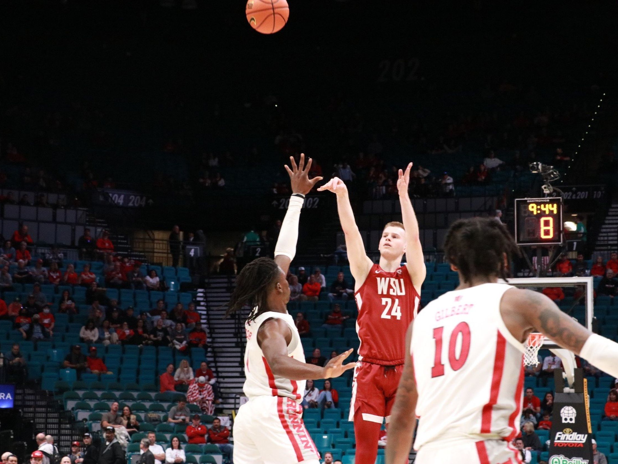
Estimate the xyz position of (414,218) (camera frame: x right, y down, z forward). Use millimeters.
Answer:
(782, -103, 6960)

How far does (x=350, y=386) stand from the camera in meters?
20.1

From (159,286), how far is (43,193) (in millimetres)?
4477

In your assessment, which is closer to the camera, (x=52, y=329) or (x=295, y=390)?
(x=295, y=390)

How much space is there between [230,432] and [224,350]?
213 inches

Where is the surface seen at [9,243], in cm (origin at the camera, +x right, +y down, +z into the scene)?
(-728, 29, 2291)

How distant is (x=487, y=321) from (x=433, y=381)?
0.33 metres

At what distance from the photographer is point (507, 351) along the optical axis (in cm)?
363

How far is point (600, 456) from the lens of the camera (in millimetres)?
15798

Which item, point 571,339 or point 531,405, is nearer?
point 571,339

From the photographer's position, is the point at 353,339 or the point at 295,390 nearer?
the point at 295,390

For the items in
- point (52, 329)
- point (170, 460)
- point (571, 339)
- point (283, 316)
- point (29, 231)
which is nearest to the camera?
point (571, 339)

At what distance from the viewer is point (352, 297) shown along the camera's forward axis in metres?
23.3

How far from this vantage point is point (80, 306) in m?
21.9

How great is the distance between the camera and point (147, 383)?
20.4m

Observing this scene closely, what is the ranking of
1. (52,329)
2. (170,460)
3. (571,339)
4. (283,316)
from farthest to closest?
(52,329)
(170,460)
(283,316)
(571,339)

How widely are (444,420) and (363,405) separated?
3.39m

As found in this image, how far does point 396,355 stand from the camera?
7.01m

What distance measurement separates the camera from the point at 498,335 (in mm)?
3617

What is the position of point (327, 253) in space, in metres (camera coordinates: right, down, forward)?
(0.52, 0.61, 26.82)

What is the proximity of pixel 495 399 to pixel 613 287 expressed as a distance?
18.9m

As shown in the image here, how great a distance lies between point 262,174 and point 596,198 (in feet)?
35.6

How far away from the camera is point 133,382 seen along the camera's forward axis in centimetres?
1995
